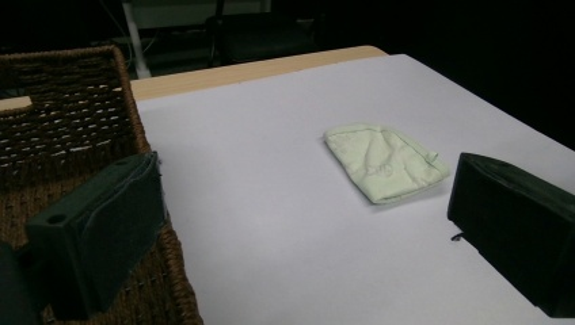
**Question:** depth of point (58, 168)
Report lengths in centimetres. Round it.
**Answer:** 32 centimetres or so.

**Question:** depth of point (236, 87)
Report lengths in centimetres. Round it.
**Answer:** 48 centimetres or so.

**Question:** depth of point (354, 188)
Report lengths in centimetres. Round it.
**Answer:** 35 centimetres or so.

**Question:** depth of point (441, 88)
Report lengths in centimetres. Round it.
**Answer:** 56 centimetres or so.

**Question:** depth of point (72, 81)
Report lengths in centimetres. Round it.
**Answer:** 29 centimetres or so.

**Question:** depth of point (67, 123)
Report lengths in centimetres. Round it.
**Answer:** 31 centimetres or so.

